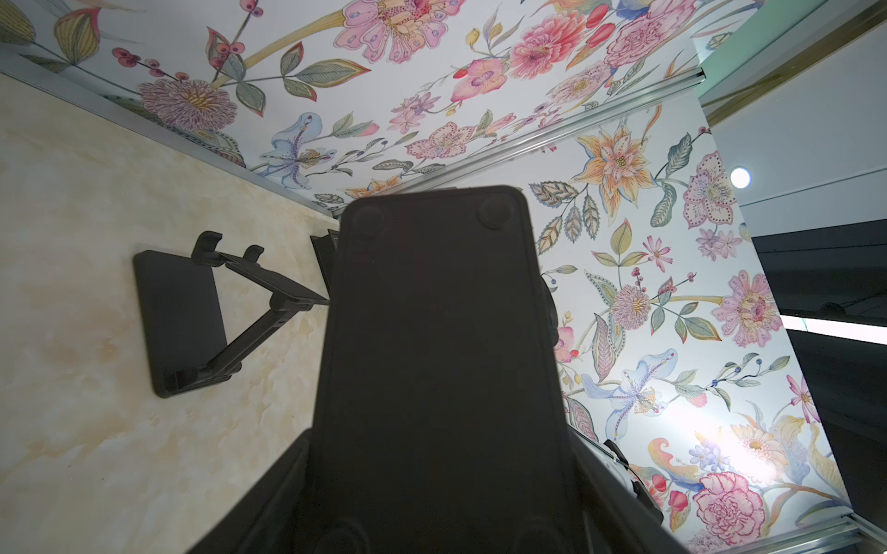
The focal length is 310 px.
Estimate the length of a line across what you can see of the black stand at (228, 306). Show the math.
Actual size: about 10.3 cm
Endpoints: (204, 232), (245, 357)
Apparent size = sqrt((245 - 204)^2 + (357 - 232)^2) = 132 px
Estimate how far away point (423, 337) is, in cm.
8.3
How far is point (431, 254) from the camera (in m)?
0.091
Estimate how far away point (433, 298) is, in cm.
8.6
